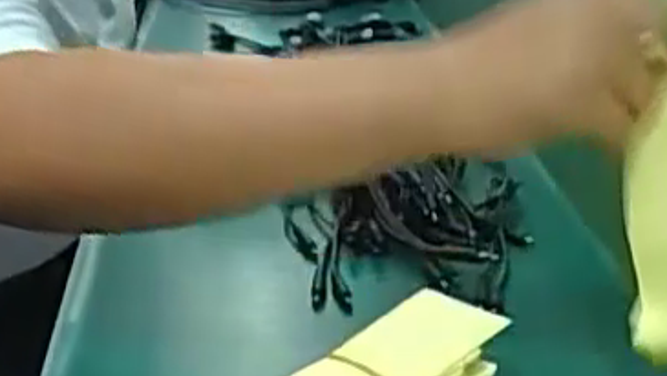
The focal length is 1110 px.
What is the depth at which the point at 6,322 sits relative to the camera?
921 millimetres

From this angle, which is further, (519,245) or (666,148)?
(519,245)

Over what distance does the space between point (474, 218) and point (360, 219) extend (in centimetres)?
8.6

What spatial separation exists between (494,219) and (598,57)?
0.173 m

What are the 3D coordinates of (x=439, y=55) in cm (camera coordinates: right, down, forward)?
(5.4, -6.7, 56.3)

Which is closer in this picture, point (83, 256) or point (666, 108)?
point (666, 108)

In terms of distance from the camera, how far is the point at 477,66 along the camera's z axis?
1.913ft

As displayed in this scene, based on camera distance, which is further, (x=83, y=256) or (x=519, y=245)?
(x=519, y=245)

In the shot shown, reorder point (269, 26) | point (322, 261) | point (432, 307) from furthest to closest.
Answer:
point (269, 26), point (322, 261), point (432, 307)

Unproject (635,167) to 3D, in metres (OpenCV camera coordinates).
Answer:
(0.143, -0.010, 0.525)

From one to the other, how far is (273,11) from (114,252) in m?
0.739

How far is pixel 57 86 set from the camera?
568 mm

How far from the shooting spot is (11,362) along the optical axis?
94.0 cm

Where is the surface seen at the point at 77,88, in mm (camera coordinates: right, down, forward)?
(-130, -51, 570)

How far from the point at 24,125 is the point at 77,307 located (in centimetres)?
10.4

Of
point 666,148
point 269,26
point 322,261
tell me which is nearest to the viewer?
point 666,148

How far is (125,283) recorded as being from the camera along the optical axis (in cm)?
61.2

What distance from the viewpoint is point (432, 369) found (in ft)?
1.734

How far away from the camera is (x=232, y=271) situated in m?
0.618

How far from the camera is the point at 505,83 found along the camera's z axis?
60.0 centimetres

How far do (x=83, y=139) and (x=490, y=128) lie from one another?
228 mm

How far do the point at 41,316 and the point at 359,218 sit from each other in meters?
0.307

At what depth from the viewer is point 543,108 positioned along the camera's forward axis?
2.082ft
